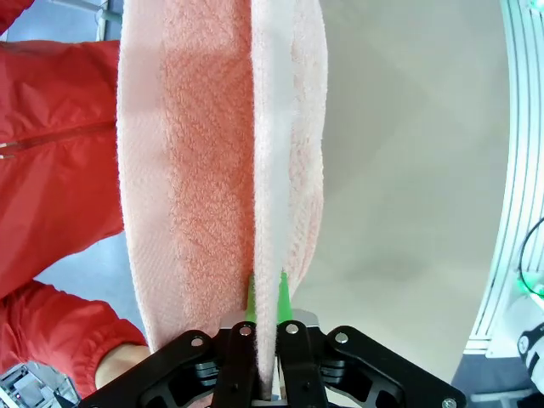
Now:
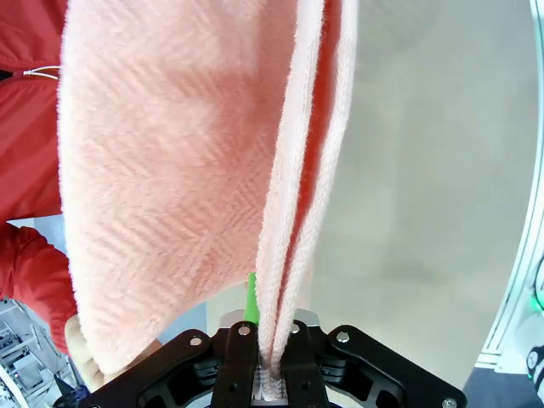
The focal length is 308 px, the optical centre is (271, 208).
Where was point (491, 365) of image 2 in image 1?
[482, 351]
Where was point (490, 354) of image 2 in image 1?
[480, 339]
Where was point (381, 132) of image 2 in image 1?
[340, 124]
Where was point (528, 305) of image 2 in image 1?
[515, 288]
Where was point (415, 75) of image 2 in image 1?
[372, 61]
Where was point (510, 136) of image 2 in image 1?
[480, 117]
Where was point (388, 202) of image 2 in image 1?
[354, 197]
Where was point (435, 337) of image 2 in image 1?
[417, 331]
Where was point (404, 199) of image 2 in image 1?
[370, 192]
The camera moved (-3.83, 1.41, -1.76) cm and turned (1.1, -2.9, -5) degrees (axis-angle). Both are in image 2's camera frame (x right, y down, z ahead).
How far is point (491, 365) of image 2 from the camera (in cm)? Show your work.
In image 1: (482, 351)
Lens distortion: too large to triangulate
Depth by eye ≈ 57.9 cm
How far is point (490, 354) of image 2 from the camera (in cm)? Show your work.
In image 1: (480, 339)
Lens distortion: too large to triangulate
Depth by eye ≈ 57.8 cm
